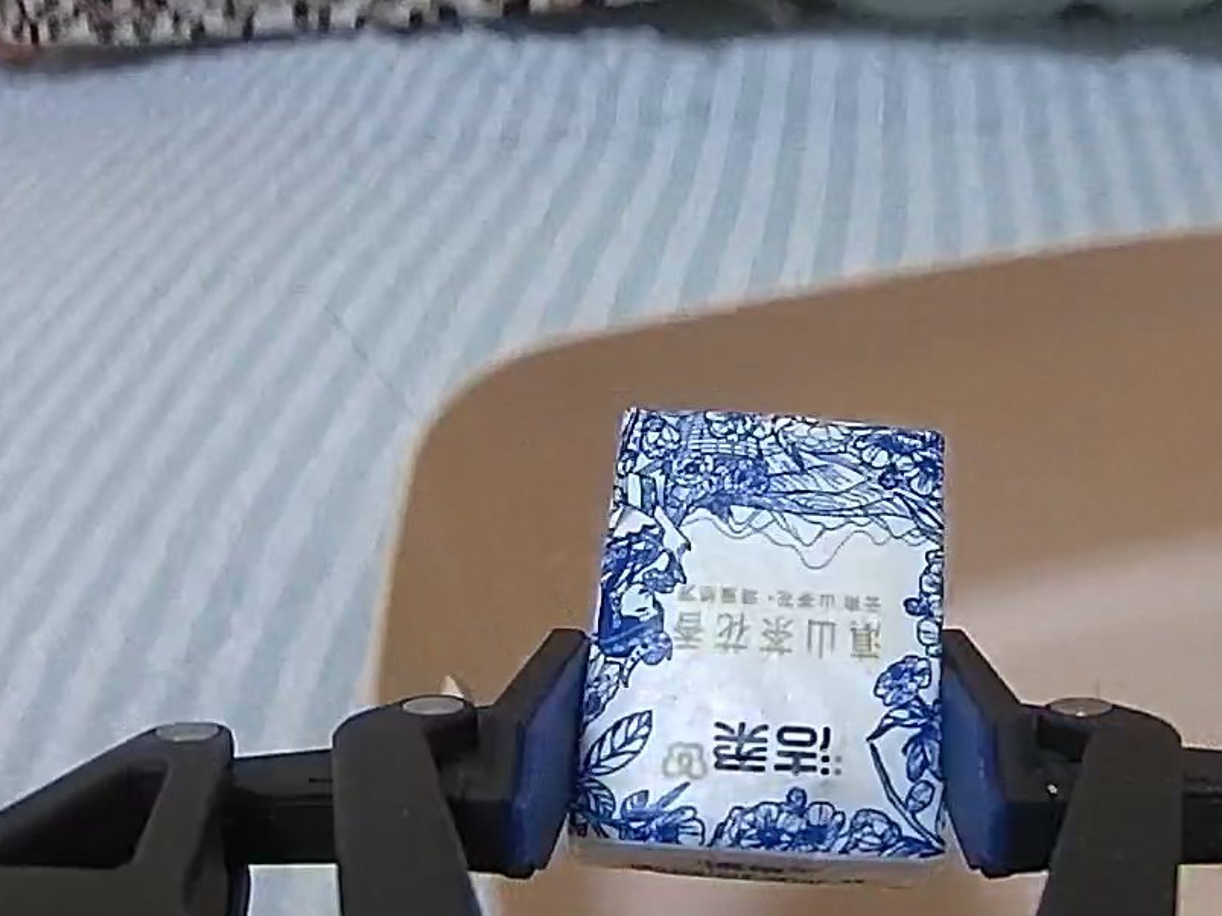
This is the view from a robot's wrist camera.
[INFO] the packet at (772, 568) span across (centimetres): 4.0
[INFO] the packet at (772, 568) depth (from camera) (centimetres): 13.4
